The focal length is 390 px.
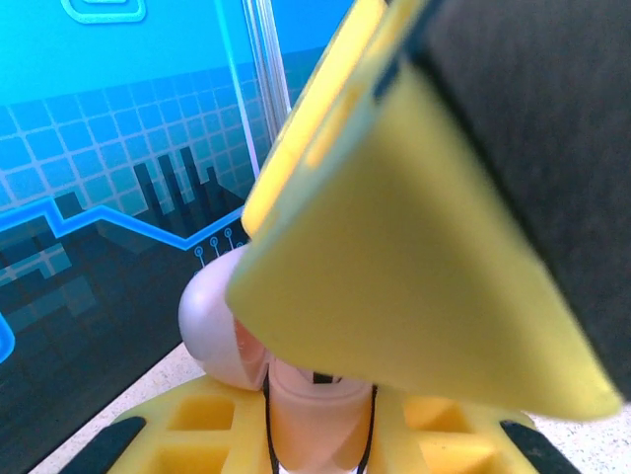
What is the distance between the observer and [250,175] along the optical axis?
0.748 metres

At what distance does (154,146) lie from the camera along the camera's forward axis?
0.568 meters

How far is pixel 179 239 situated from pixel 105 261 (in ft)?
0.411

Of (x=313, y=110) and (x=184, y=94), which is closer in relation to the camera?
(x=313, y=110)

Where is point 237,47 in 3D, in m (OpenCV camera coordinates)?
(-0.139, -0.335, 0.679)

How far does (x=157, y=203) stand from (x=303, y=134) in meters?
0.554

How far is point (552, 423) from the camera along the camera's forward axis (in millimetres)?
412

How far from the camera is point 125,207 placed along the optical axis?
0.541 metres

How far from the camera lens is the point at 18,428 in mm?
451

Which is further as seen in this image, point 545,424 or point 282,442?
point 545,424

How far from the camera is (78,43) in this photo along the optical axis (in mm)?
468

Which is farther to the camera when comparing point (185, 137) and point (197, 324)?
point (185, 137)

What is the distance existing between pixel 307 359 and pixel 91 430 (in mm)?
594

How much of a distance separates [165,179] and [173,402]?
0.576 meters

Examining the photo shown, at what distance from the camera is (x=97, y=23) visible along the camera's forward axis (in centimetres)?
48.2

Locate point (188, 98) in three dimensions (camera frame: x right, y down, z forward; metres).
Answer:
(-0.202, -0.220, 0.610)

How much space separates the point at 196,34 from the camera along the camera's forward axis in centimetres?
60.8

